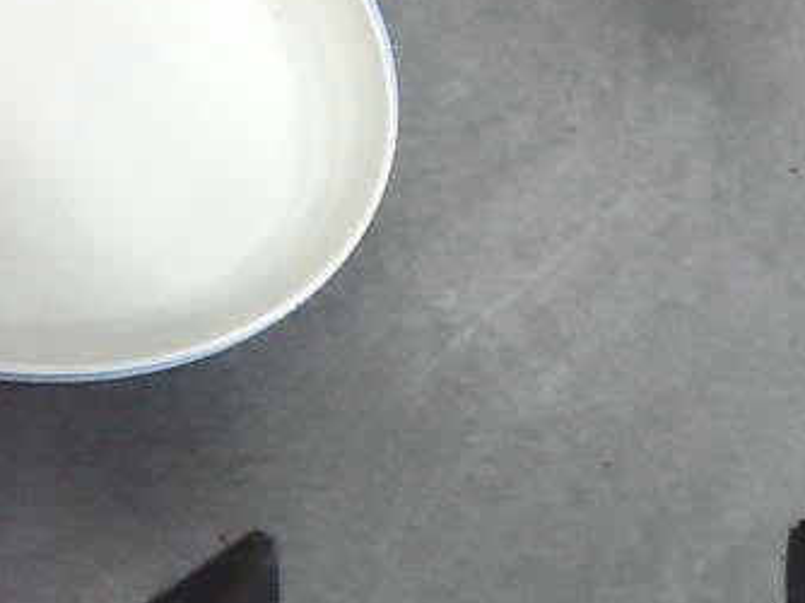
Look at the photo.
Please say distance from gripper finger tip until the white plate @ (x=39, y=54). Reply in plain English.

Straight-line range from the fingertips to the white plate @ (x=39, y=54): 9.9 in.

